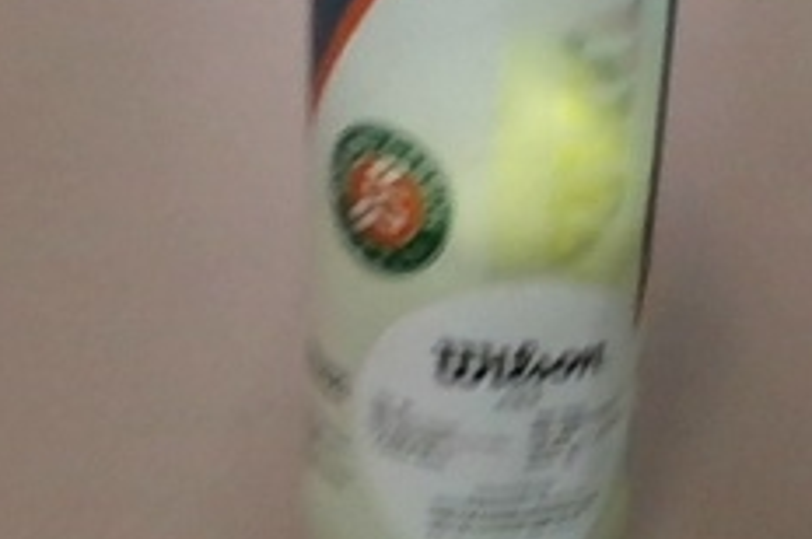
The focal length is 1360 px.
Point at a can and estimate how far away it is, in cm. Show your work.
Pixel: (484, 169)
Endpoints: (315, 167), (654, 174)
Apparent span = √((654 − 315)² + (174 − 167)²) = 339 px
True span ≈ 6.5 cm
Depth = focal length × true span / apparent span = 1360 × 6.5 / 339 = 26.1 cm
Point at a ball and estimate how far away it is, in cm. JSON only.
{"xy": [558, 152], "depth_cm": 24.3}
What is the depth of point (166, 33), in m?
0.706
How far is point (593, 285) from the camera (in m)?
0.259
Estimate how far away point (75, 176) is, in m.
0.538
